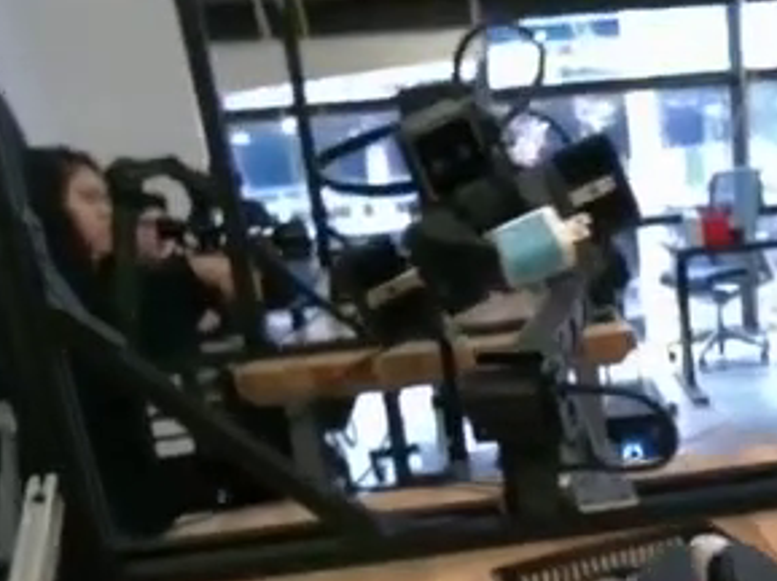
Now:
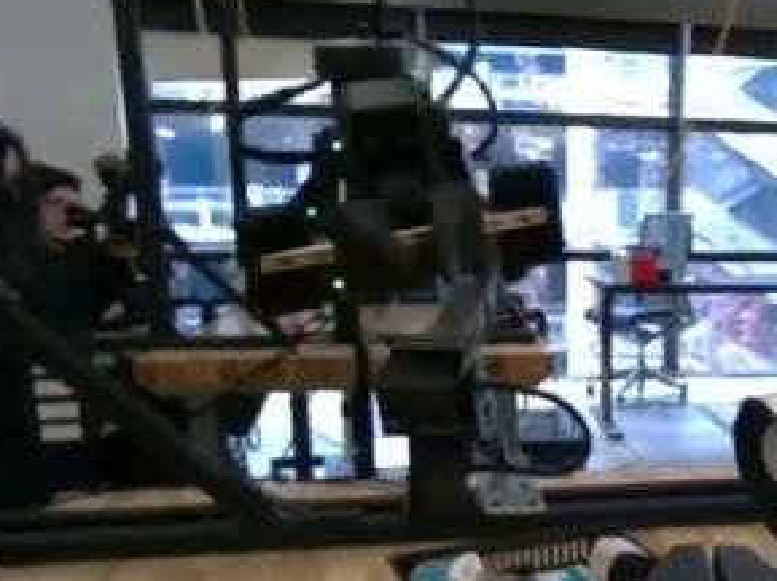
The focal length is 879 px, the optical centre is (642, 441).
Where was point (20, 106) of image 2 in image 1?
[106, 128]
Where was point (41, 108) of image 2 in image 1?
[124, 126]
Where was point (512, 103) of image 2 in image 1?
[569, 72]
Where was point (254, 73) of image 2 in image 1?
[318, 73]
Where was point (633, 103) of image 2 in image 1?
[692, 59]
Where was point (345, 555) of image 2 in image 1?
[449, 563]
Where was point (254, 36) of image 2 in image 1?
[315, 36]
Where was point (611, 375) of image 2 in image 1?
[691, 338]
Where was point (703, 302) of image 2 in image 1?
out of view
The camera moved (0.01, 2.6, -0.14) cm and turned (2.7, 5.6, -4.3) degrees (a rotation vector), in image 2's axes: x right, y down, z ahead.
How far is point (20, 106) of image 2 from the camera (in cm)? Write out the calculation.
In image 1: (106, 128)
Lens distortion: too large to triangulate
Depth by eye ≈ 312.7 cm
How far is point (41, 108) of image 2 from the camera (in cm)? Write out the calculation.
In image 1: (124, 126)
Lens distortion: too large to triangulate
Depth by eye ≈ 314.2 cm
